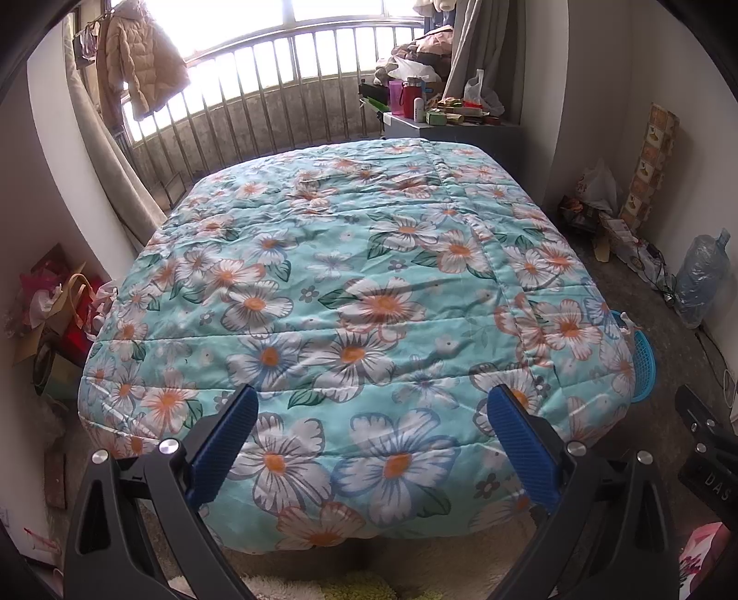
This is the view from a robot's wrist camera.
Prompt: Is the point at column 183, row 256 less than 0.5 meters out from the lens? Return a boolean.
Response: true

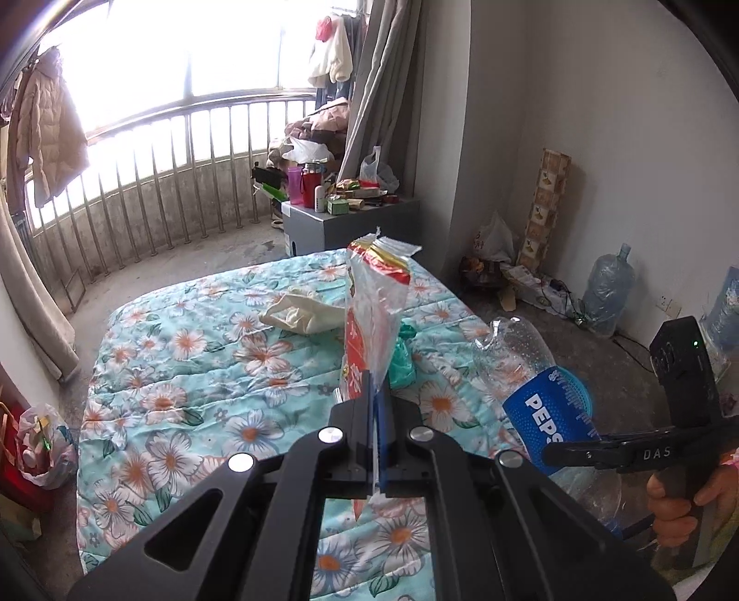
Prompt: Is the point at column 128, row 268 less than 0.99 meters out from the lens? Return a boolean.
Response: false

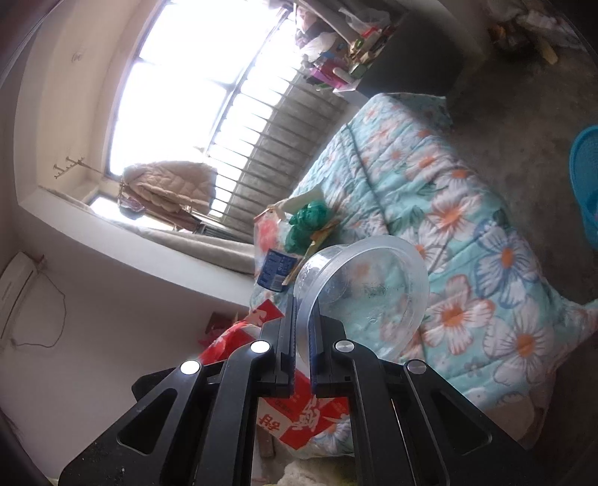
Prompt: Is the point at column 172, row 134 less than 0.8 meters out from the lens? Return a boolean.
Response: false

